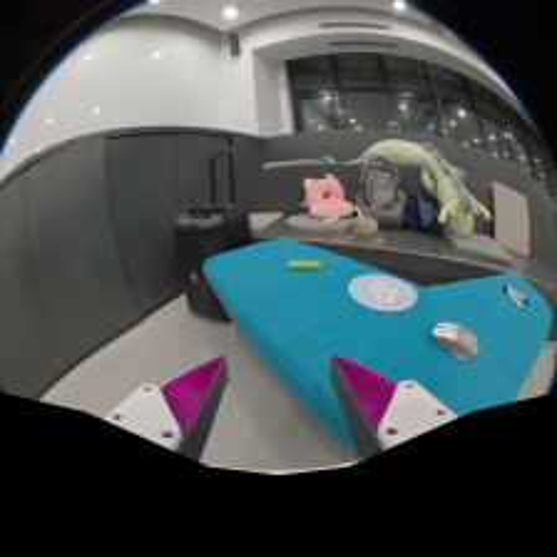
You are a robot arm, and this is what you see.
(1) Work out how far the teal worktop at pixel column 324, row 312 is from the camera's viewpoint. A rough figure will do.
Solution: 50 cm
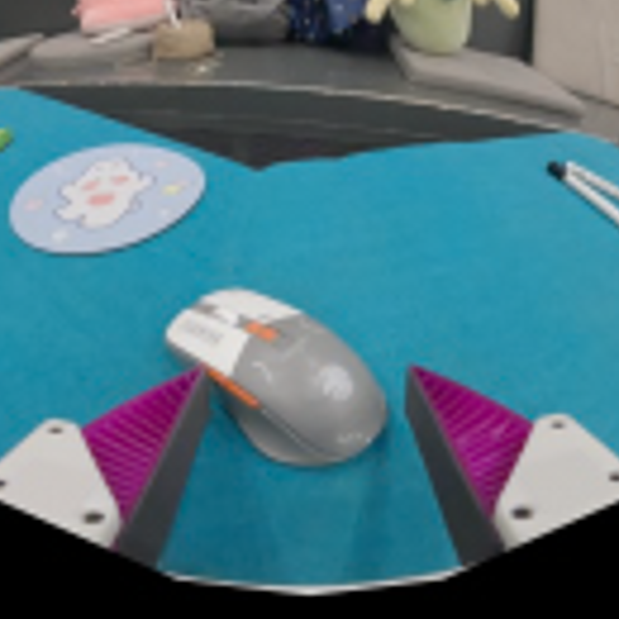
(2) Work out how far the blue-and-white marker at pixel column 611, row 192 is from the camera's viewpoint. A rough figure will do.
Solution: 44 cm
